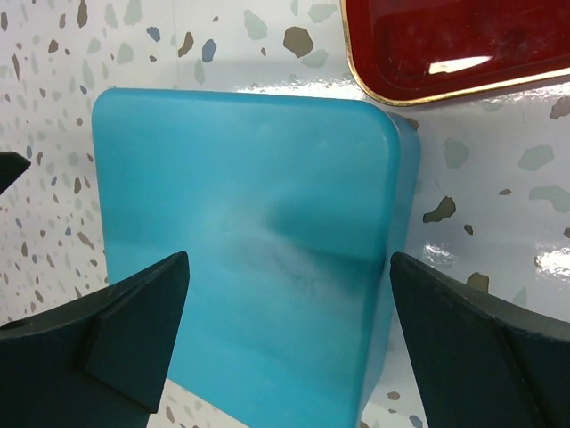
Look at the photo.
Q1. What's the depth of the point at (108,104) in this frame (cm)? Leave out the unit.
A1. 20.0

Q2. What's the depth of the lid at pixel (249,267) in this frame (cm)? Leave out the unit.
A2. 17.7

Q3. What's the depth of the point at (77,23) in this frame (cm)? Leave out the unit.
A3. 30.6

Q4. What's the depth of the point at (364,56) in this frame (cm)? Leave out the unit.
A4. 18.1

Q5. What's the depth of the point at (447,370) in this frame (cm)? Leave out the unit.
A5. 9.6

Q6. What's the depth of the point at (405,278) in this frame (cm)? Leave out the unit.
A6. 13.1

